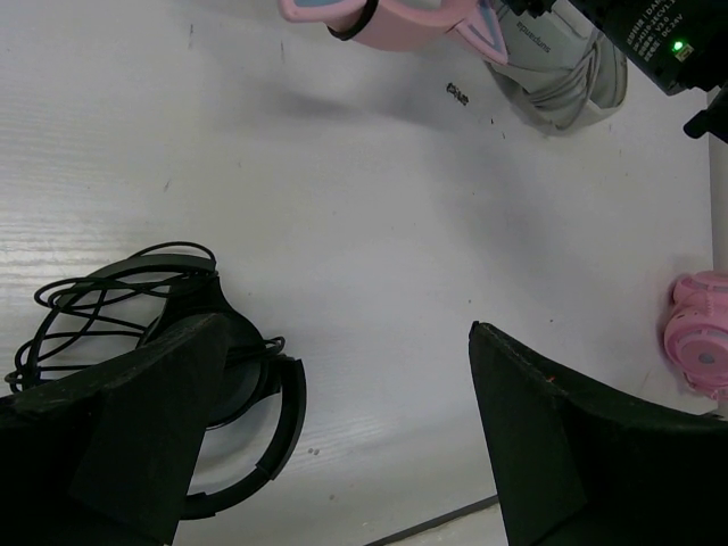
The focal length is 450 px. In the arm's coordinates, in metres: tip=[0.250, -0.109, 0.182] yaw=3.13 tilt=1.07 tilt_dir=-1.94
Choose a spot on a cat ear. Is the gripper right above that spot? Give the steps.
Cat ear: at (479, 31)
Where the gripper would land: (242, 320)
Offset right in the picture ≈ 0.113 m
Offset up in the picture ≈ 0.169 m
Picture right, in the arm's axes = (cos(yaw), sin(yaw)) = (cos(3.13), sin(3.13)) = (-1.000, 0.012)
Picture up, in the arm's axes = (-sin(yaw), cos(yaw)) = (-0.012, -1.000)
Move = offset right · picture right + offset up · picture up = 0.113 · (-1.000, 0.012) + 0.169 · (-0.012, -1.000) = (-0.115, -0.168) m
New position = tip + move = (0.250, -0.109) + (-0.115, -0.168) = (0.135, -0.277) m
Length of the move = √((-0.115)² + (-0.168)²) = 0.204 m
Lined up (within 0.02 m)? 0.204 ≥ 0.02, so no
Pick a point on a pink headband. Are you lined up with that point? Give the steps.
Pink headband: at (388, 25)
Where the gripper would land: (242, 320)
Offset right in the picture ≈ 0.050 m
Offset up in the picture ≈ 0.152 m
Picture right, in the arm's axes = (cos(yaw), sin(yaw)) = (cos(3.13), sin(3.13)) = (-1.000, 0.012)
Picture up, in the arm's axes = (-sin(yaw), cos(yaw)) = (-0.012, -1.000)
Move = offset right · picture right + offset up · picture up = 0.050 · (-1.000, 0.012) + 0.152 · (-0.012, -1.000) = (-0.052, -0.151) m
New position = tip + move = (0.250, -0.109) + (-0.052, -0.151) = (0.198, -0.260) m
Length of the move = √((-0.052)² + (-0.151)²) = 0.160 m
Lined up (within 0.02 m)? 0.160 ≥ 0.02, so no
